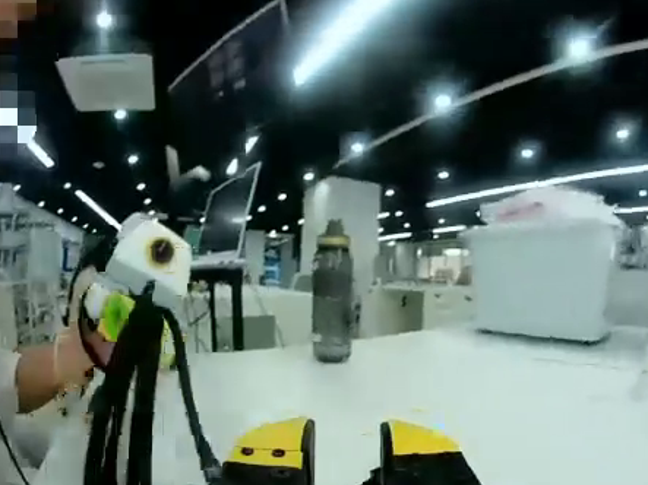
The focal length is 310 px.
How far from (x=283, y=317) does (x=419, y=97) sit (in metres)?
2.841

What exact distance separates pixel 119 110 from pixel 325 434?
3.523m

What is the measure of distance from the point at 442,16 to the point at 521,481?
114.84 inches

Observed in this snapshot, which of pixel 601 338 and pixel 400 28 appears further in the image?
pixel 400 28

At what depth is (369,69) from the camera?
9.391 ft

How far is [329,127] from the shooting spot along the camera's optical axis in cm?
412.7

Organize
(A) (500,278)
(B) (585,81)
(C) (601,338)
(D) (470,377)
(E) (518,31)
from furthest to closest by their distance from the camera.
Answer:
(B) (585,81), (E) (518,31), (A) (500,278), (C) (601,338), (D) (470,377)

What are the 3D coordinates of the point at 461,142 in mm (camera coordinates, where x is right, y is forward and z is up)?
(1989, 4093, 1536)

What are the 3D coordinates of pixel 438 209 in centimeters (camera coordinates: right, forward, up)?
(213.9, 554.3, 65.4)

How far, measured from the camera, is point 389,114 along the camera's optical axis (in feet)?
11.958

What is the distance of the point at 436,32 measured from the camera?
7.144 ft

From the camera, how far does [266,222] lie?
5725 millimetres

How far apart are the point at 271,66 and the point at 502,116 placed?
3.656 meters

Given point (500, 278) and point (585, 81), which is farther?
point (585, 81)

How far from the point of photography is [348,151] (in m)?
4.715

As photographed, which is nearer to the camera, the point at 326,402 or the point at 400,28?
the point at 326,402

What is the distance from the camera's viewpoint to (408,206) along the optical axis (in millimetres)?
5830

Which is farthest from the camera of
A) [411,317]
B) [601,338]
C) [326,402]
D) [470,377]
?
[411,317]

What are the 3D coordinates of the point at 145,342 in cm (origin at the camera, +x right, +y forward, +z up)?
(-8.9, 12.7, -4.6)

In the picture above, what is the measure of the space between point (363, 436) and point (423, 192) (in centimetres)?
586.7

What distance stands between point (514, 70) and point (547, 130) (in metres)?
1.382

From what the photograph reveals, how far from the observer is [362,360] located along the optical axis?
21.13 inches

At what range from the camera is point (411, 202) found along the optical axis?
5791 mm
